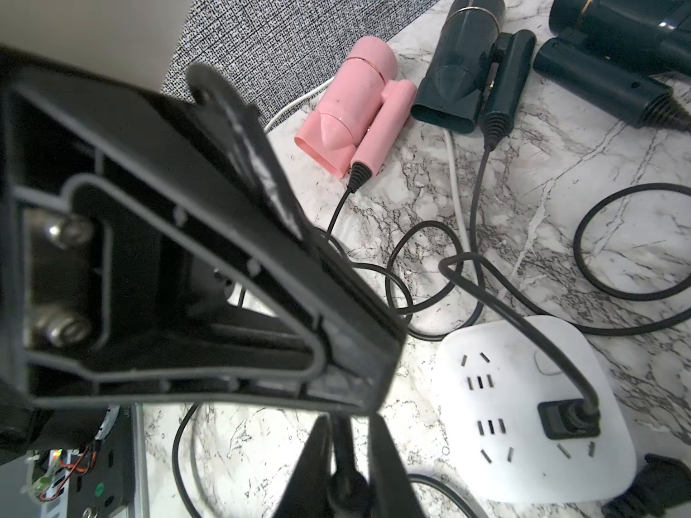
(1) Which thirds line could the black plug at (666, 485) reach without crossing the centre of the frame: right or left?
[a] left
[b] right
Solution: b
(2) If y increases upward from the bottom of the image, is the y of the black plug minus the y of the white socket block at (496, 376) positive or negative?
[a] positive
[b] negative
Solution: b
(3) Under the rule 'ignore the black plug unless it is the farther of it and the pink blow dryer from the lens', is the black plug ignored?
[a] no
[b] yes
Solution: b
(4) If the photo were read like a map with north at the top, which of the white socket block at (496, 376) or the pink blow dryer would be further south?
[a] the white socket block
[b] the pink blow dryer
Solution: a
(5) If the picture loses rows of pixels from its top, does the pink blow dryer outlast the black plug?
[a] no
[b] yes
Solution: a
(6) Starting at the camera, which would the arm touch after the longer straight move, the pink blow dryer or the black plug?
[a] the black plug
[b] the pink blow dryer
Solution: b
